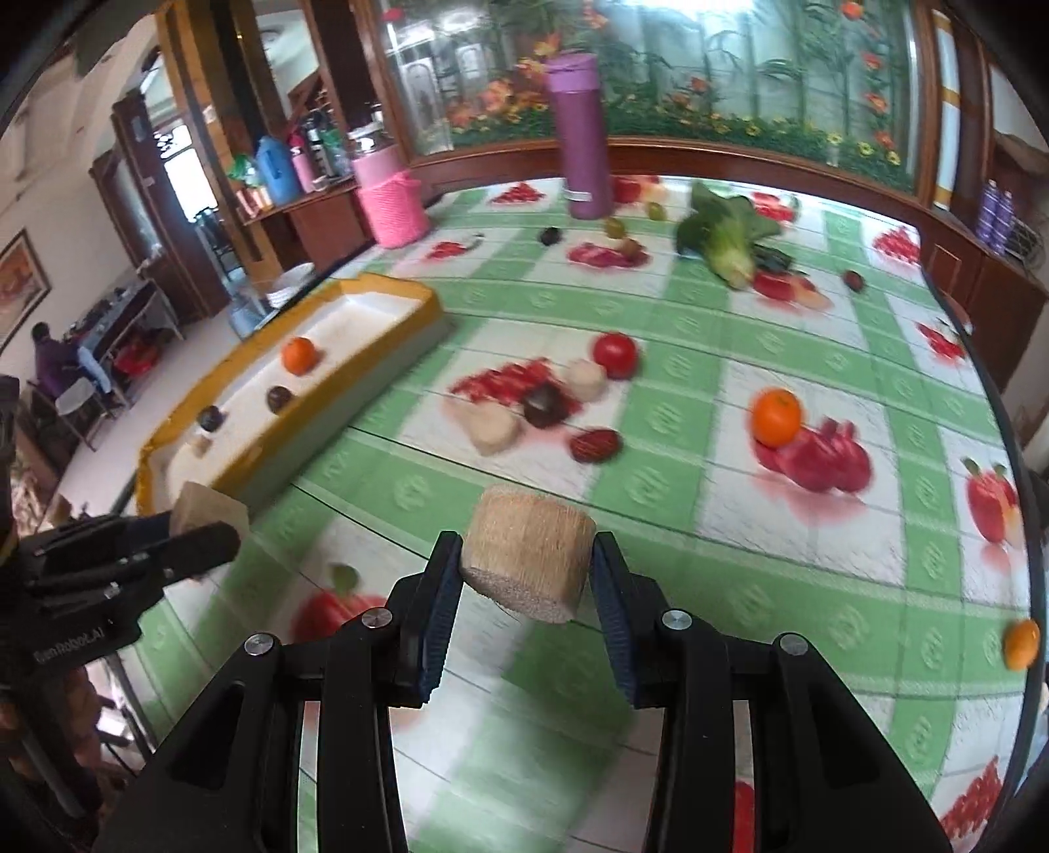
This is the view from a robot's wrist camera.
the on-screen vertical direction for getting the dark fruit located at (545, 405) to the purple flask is up
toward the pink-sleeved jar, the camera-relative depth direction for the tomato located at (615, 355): farther
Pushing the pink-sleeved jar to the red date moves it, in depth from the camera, closer
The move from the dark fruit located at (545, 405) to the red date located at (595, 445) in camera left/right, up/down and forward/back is 1.0 inches to the right, 0.9 inches down and 0.8 inches back.
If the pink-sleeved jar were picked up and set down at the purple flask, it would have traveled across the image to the right.
